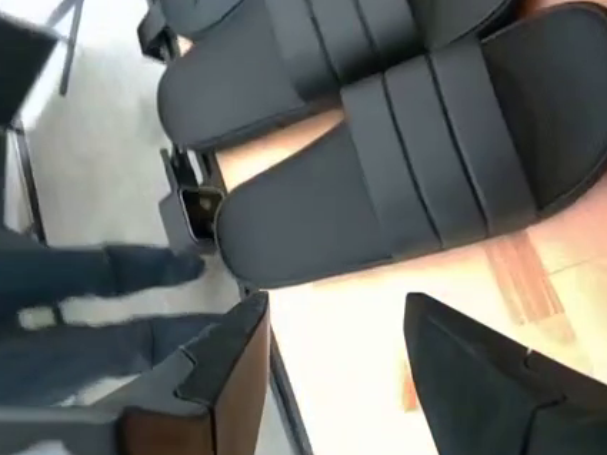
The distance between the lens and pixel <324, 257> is 28 centimeters.
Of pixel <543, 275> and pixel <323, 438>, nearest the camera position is pixel <543, 275>.
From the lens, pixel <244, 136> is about 31 centimeters away.
